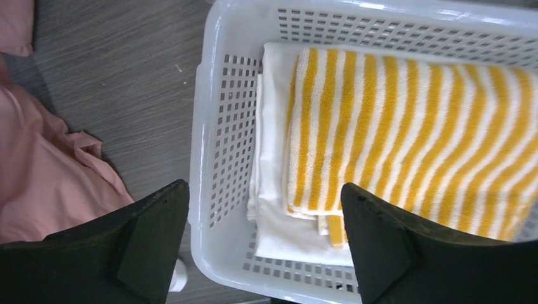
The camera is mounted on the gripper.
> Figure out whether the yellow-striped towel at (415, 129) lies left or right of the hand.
right
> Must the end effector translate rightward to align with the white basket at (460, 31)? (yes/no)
yes
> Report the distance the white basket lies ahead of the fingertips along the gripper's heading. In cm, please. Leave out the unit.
10.6
